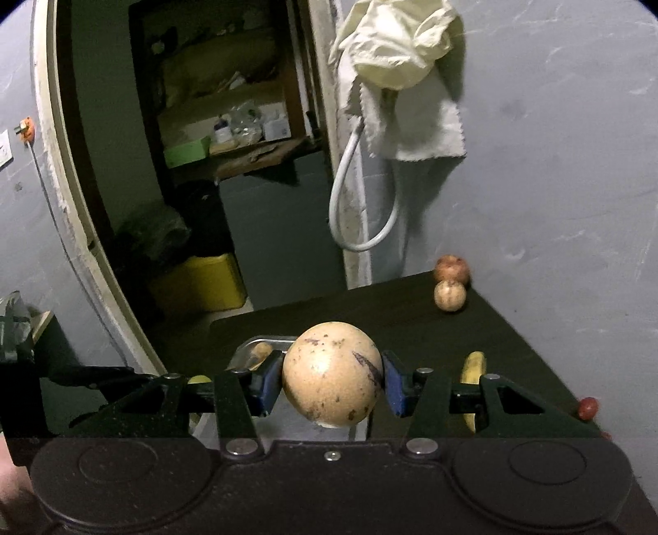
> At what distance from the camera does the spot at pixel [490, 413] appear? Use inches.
2.6
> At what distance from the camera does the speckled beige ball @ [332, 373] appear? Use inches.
4.6
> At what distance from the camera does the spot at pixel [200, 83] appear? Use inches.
60.2
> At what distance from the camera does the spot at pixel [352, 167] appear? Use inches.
29.0
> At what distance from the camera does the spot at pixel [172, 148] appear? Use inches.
62.2
